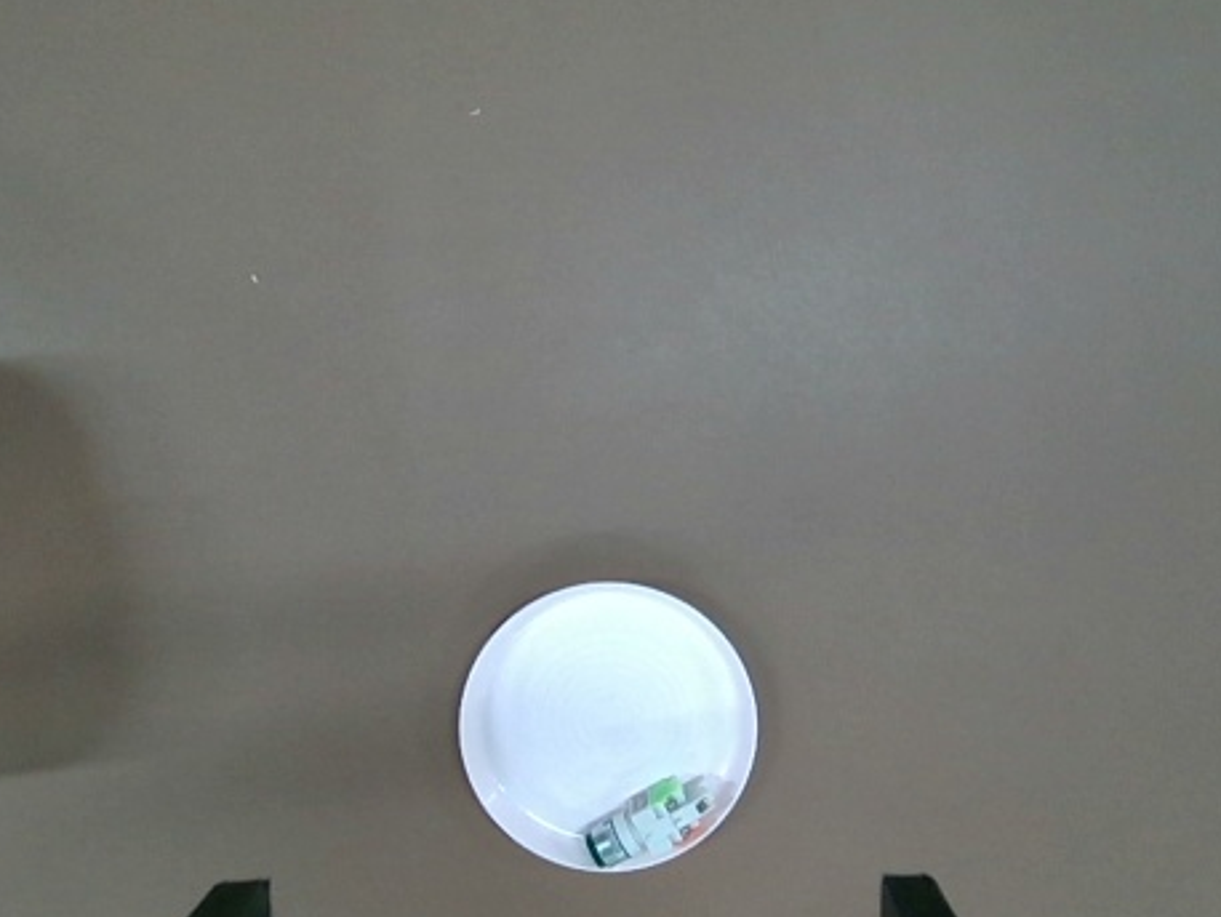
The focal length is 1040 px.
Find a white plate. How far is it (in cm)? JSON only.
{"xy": [611, 721], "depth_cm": 65.3}
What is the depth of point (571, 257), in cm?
62.6
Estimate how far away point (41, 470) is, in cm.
63.3
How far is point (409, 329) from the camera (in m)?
0.629
